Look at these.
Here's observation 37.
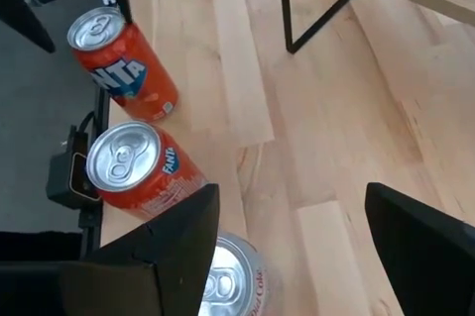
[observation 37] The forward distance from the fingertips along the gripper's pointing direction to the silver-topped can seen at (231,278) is 0.04 m.
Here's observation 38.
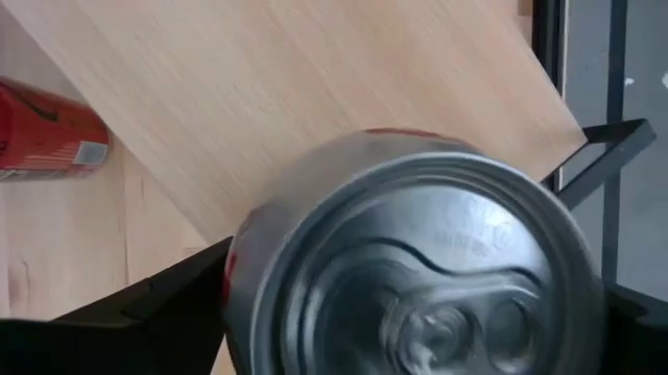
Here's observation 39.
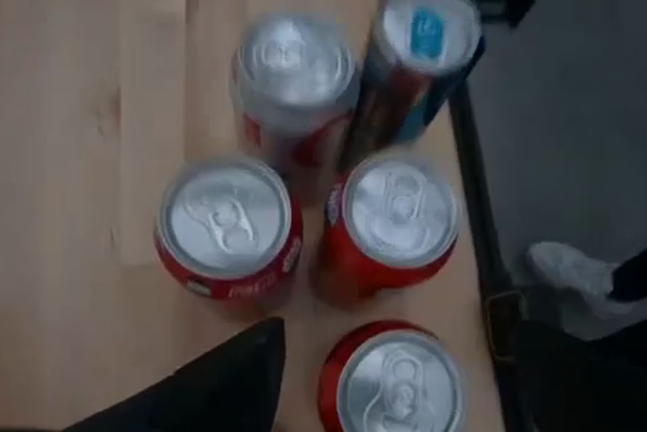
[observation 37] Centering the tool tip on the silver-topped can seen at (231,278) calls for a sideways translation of 0.03 m to the left.
